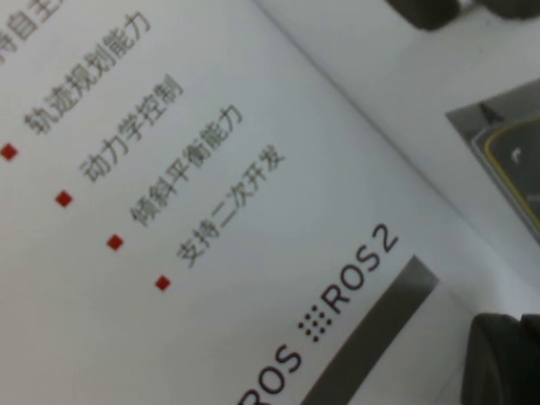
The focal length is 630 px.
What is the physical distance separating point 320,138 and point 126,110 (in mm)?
35

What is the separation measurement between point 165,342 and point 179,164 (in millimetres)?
29

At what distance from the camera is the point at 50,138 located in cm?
9.7

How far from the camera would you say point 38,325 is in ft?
0.314

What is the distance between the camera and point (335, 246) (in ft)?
0.377

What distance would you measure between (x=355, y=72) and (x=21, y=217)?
0.199ft

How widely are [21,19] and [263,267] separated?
5.5 centimetres

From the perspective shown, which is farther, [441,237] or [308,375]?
[441,237]

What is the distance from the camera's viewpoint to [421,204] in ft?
0.401

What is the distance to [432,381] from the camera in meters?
0.121

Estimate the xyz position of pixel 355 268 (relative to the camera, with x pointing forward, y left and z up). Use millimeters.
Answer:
(116, -16, -12)

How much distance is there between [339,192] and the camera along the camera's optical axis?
0.116 m

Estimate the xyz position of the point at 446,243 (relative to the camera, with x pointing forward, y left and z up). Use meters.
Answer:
(0.124, -0.034, -0.008)

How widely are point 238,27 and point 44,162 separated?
40mm

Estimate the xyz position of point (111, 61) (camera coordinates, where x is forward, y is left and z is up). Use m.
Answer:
(0.101, 0.025, 0.023)

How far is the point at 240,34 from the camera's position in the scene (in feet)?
0.359

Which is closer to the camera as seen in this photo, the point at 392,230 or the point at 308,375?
the point at 308,375

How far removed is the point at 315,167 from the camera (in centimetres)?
11.4

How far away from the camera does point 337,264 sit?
0.377ft
